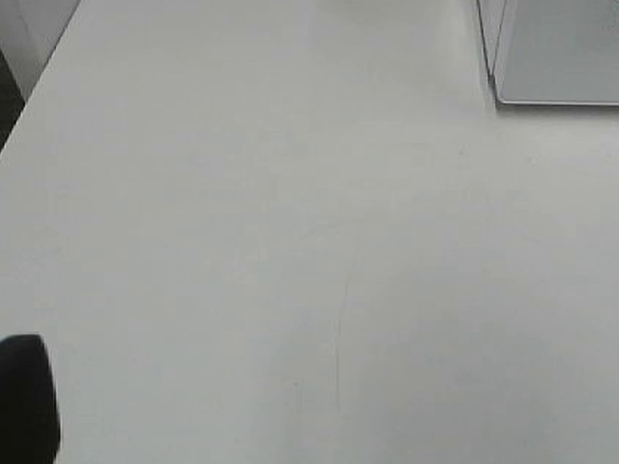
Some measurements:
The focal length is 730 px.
[request] Estimate how far from the lens pixel 40,293 is. (in cm) Round it. Leave out the unit.
[reply] 44
[request] From the camera, how far is pixel 93,299, in cm? Round it. Leave out the unit.
[reply] 44
[request] Between pixel 89,53 and pixel 304,171, what's the distance, in cm? Round it. Leave out the unit.
[reply] 22
[request] Report the point-to-point distance between pixel 543,313 and pixel 302,121. (in cm) Round it. Leave out the unit.
[reply] 22
[request] Tell me the distance between the camera and pixel 543,313. (in cm) Round it. Leave out the unit.
[reply] 42
